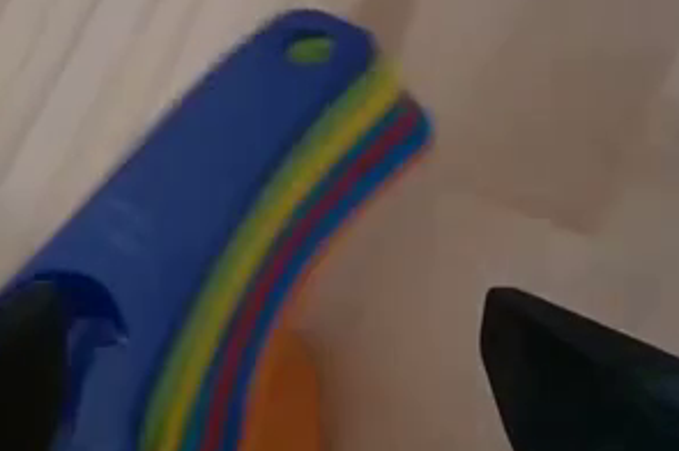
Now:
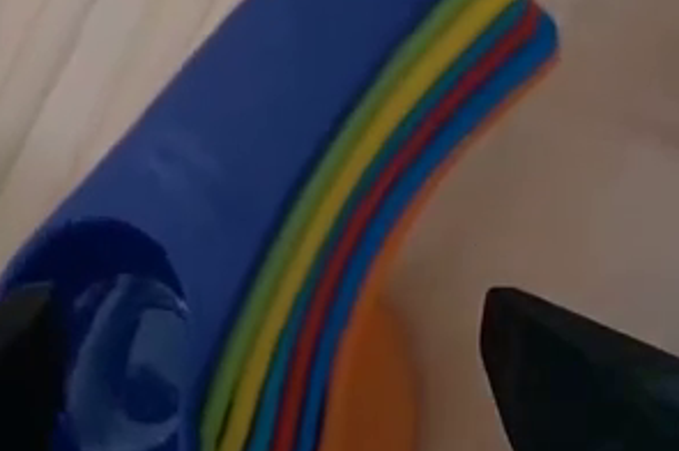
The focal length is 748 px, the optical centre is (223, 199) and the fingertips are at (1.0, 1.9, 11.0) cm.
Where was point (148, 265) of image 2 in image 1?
[100, 309]
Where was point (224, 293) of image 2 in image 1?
[159, 330]
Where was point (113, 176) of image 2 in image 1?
[74, 236]
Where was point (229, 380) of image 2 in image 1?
[163, 399]
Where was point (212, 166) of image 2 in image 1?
[155, 229]
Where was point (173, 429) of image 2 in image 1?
[116, 444]
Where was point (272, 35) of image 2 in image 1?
[206, 126]
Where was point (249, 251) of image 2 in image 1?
[180, 297]
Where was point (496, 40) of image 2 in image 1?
[382, 131]
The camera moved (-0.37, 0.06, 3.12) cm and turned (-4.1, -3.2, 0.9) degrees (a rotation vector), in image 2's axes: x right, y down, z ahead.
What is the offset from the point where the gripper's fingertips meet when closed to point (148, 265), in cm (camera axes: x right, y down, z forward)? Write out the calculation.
Match in image 1: (100, 309)
Lens distortion: small
Corrected for the turn = (100, 309) rotated by (4.1, 3.2, -0.9) degrees = (145, 256)
Parallax in y = 256 - 265 = -9 px, too small to triangulate
Estimated depth ≈ 13.2 cm
Right of the camera = (x - centre x) * depth / focal length = (148 - 223) * 13.2 / 748 = -1.3 cm
Down from the camera = (y - centre y) * depth / focal length = (265 - 199) * 13.2 / 748 = 1.2 cm
From the fingertips = (right, down, depth) - fingertips = (-1.3, 1.2, 13.2) - (1.0, 1.9, 11.0) = (-2.3, -0.7, 2.2) cm
Between the fingers? no
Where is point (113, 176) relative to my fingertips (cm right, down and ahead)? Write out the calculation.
Match in image 1: (74, 236)
Lens distortion: small
Corrected for the turn = (74, 236) rotated by (4.1, 3.2, -0.9) degrees = (117, 184)
Parallax in y = 184 - 176 = 8 px, too small to triangulate
Estimated depth ≈ 13.5 cm
Right of the camera = (x - centre x) * depth / focal length = (113 - 223) * 13.5 / 748 = -2.0 cm
Down from the camera = (y - centre y) * depth / focal length = (176 - 199) * 13.5 / 748 = -0.4 cm
From the fingertips = (right, down, depth) - fingertips = (-2.0, -0.4, 13.5) - (1.0, 1.9, 11.0) = (-3.0, -2.3, 2.5) cm
Between the fingers? no
